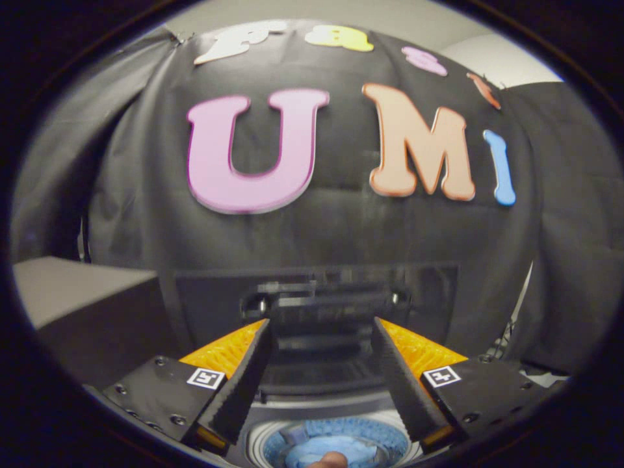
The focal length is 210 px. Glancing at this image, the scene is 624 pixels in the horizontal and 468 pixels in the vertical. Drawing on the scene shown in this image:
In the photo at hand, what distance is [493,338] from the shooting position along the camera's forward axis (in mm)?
457

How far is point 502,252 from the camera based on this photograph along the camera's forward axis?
43.0cm

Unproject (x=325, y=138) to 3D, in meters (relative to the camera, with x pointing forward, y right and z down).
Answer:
(0.382, 0.023, -0.218)

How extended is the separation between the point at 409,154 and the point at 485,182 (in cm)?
25.7

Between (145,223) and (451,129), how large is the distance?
0.79m

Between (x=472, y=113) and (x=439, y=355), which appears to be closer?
(x=439, y=355)

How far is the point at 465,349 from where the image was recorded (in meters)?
0.45

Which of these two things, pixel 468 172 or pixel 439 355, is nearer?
pixel 439 355

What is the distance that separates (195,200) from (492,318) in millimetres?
910

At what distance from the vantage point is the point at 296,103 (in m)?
0.37

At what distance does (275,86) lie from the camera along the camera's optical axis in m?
0.36

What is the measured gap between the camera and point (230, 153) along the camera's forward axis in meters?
0.38

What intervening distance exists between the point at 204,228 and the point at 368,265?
34.2 centimetres

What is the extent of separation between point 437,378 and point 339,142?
0.43m

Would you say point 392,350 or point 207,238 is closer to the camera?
point 392,350

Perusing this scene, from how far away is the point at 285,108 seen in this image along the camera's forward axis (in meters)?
0.37

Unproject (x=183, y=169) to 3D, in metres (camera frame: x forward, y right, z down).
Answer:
(0.385, -0.282, -0.163)

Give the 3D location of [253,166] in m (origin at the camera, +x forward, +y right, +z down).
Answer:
(0.386, -0.116, -0.150)

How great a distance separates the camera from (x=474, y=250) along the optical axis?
423mm

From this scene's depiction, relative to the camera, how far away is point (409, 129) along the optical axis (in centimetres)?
38.5

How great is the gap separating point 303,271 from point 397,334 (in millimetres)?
300
